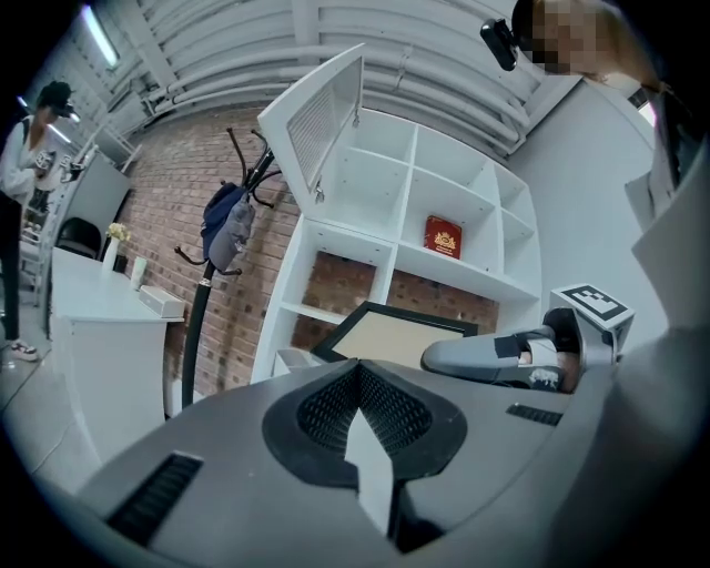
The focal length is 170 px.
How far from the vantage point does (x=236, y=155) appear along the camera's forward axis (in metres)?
0.854

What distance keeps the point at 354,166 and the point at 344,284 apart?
1.704 ft

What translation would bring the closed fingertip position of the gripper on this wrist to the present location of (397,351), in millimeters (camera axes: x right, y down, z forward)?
(36, 19, 55)

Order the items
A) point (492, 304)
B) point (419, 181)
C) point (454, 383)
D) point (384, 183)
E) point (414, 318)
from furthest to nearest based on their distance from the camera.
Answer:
point (492, 304) → point (384, 183) → point (419, 181) → point (414, 318) → point (454, 383)

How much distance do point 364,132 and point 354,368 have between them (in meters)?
1.030

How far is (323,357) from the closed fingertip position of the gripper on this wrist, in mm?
86

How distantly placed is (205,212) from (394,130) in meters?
0.907

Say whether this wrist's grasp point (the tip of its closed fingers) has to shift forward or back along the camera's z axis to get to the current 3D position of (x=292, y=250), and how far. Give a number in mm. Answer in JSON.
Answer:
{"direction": "forward", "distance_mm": 348}

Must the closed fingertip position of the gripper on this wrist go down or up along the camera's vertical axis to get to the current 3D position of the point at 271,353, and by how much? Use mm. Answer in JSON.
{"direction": "down", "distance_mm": 157}

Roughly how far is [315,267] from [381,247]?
0.379m

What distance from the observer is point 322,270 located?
0.777 m

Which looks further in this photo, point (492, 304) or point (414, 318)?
point (492, 304)

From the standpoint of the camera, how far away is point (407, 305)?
78.9 cm

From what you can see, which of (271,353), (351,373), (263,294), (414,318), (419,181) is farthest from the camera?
(263,294)

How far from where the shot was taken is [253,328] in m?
0.715

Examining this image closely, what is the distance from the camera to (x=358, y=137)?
0.732 metres

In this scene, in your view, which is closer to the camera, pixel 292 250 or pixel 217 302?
pixel 292 250

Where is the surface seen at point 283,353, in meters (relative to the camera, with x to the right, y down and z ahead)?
(-0.233, 0.231, 0.496)

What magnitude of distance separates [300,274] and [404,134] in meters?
0.842

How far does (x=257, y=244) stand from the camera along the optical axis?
776 millimetres

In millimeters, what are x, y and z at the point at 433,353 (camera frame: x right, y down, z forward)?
(68, 62, 133)

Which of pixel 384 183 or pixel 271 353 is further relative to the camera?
pixel 384 183

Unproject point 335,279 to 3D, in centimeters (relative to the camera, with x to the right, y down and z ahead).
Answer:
(-9.2, -1.5, 77.7)

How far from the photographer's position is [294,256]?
455mm

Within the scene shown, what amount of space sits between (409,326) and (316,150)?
486 millimetres

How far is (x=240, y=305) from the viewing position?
2.381 feet

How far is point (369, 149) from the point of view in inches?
31.14
